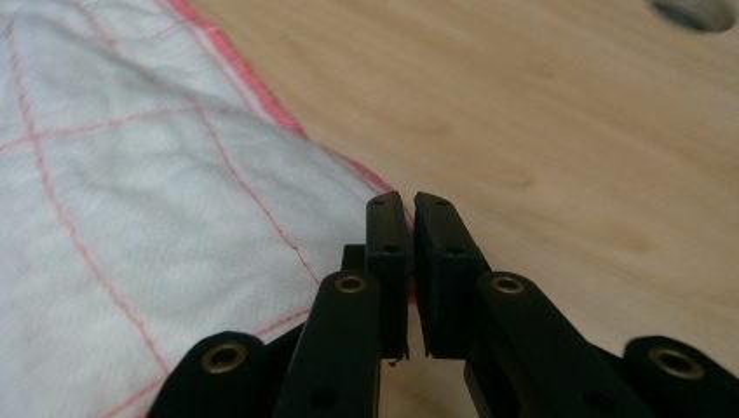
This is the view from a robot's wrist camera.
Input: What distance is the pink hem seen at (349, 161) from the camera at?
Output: The scene depth at the pink hem seen at (349, 161) is 16.1 cm.
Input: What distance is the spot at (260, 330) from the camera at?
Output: The scene depth at the spot at (260, 330) is 10.8 cm.
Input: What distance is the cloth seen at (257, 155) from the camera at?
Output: The scene depth at the cloth seen at (257, 155) is 15.5 cm.
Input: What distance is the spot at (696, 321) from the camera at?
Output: The scene depth at the spot at (696, 321) is 13.6 cm.
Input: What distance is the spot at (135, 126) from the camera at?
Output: The scene depth at the spot at (135, 126) is 16.4 cm.
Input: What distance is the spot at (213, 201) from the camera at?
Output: The scene depth at the spot at (213, 201) is 13.7 cm.
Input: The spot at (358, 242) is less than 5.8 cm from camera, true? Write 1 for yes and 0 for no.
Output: 0
